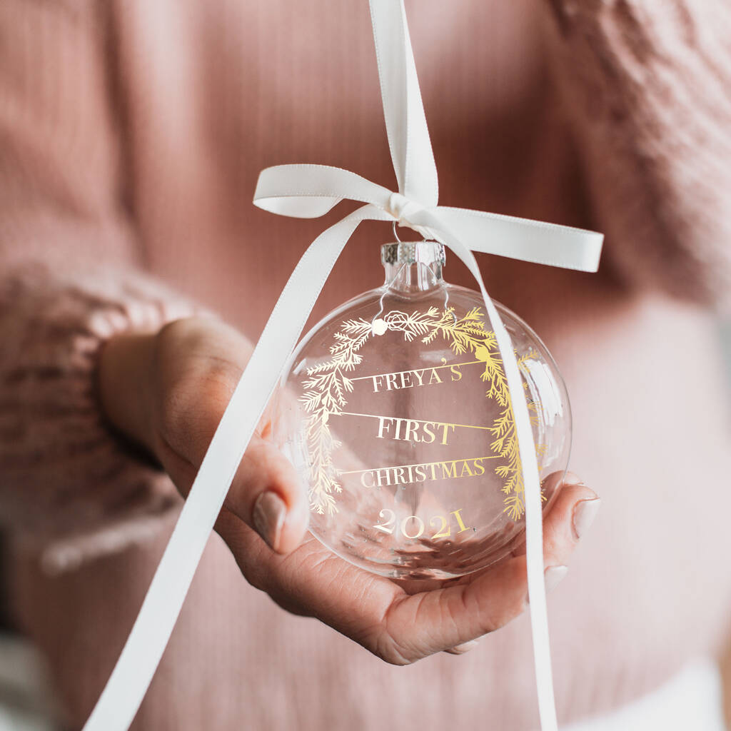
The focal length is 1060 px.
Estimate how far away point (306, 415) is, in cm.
29.1
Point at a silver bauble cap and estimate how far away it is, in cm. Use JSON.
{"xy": [413, 253], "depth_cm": 29.5}
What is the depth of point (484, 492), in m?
0.287
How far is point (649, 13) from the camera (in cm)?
38.0
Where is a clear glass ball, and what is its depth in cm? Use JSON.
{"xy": [418, 423], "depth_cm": 28.3}
